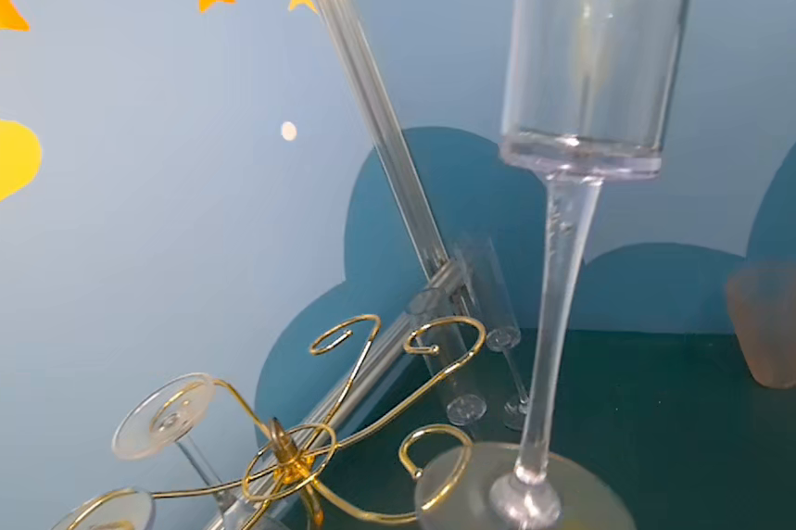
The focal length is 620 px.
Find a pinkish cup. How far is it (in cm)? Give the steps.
Location: (769, 324)
Endpoints: (767, 261), (771, 388)
Size in pixels = √((771 - 767)² + (388 - 261)²) = 127 px
True size ≈ 13.1 cm
Depth = focal length × true size / size in pixels = 620 × 13.1 / 127 = 64.0 cm
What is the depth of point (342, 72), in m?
0.888
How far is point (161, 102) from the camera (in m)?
0.677
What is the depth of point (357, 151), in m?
0.914
